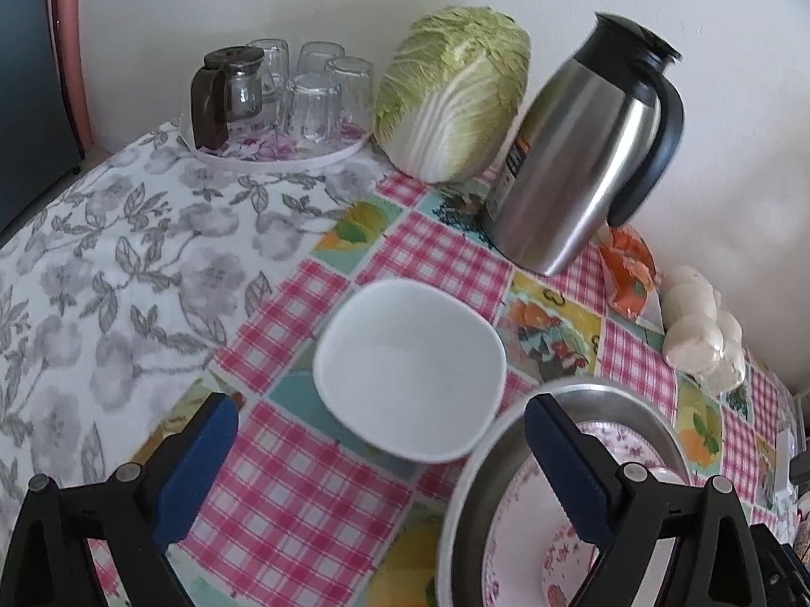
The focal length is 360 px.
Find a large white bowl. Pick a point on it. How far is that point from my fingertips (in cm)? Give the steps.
Where the fingertips would meet: at (378, 390), depth ≈ 13.1 cm
Large white bowl: at (410, 368), depth ≈ 26.6 cm
Ahead = object depth - fingertip depth = 26.6 - 13.1 = 13.5 cm
Right of the fingertips ≈ 2.4 cm
Down from the fingertips ≈ 1.9 cm
Distance = √(ahead² + right² + down²) = √(13.5² + 2.4² + 1.9²) = 13.8 cm
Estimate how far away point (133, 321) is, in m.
0.246
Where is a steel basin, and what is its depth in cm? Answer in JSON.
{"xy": [495, 460], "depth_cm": 18.0}
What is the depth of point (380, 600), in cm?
16.7
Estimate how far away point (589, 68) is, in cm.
21.7
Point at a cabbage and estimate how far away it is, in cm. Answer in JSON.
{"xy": [453, 85], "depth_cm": 28.4}
